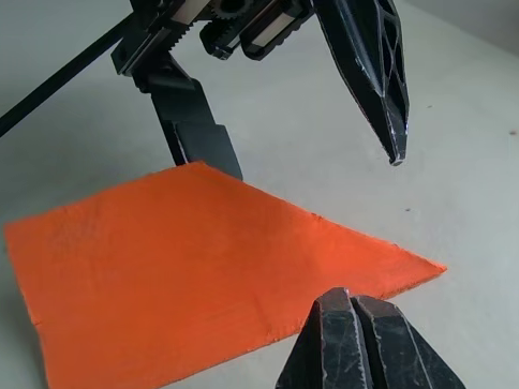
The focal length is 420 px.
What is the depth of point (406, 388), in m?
0.063
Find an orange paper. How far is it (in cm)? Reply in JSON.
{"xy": [114, 281], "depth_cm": 12.7}
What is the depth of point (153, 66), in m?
0.165
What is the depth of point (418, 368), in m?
0.068
